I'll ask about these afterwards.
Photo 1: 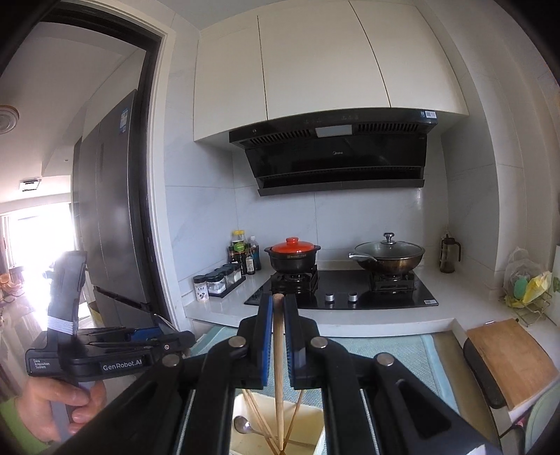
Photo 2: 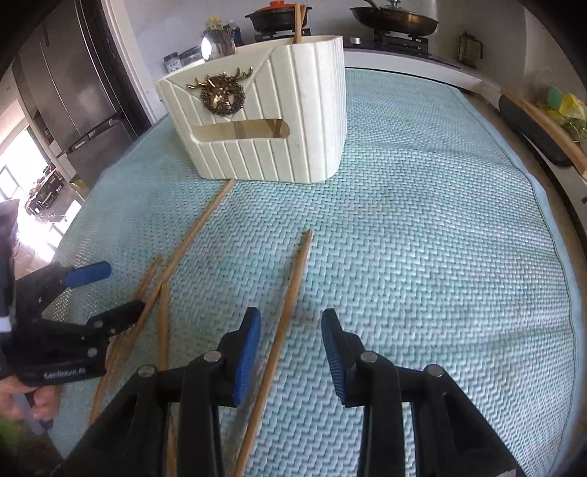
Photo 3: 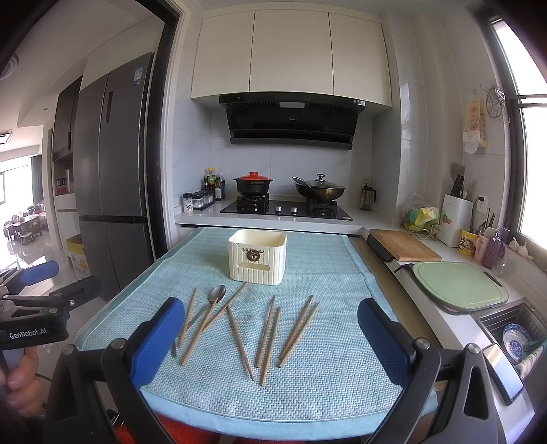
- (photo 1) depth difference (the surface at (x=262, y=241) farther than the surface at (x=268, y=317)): 118.1 cm.
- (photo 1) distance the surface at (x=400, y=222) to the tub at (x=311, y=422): 105.6 cm.
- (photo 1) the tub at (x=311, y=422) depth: 25.4 cm.
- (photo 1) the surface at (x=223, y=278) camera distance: 95.3 cm.
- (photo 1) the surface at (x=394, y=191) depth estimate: 100.1 cm.
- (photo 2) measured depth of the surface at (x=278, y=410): 10.6 cm.
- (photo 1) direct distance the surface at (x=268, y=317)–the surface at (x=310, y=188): 103.0 cm.
